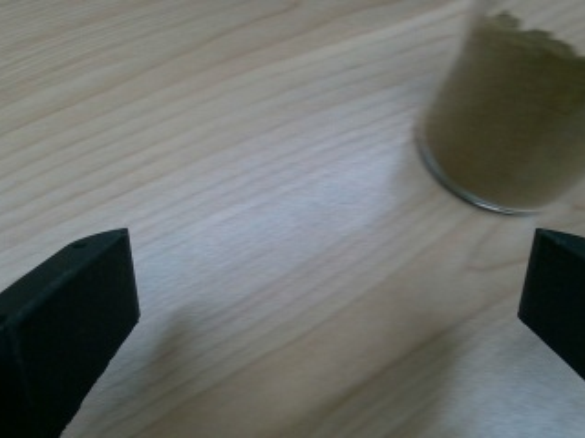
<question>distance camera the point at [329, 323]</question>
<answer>About 6.3 inches</answer>
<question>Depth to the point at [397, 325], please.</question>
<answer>About 6.5 inches</answer>
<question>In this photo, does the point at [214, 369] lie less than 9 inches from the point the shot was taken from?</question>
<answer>Yes</answer>
